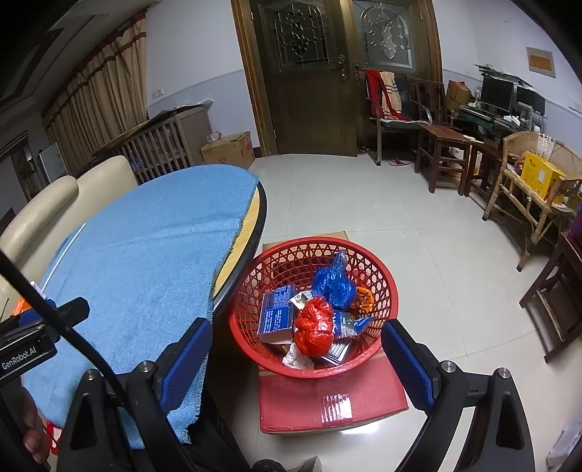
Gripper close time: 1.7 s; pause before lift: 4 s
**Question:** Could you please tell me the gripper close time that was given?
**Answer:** 1.7 s

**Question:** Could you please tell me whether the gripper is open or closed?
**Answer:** The gripper is open, with its fingers spread apart.

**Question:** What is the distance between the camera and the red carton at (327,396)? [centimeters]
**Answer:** 30.9 centimeters

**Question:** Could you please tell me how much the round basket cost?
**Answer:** I'm sorry, but the photo can't show what the basket cost.

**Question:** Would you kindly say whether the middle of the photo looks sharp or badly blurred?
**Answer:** The middle of the photo looks sharp.

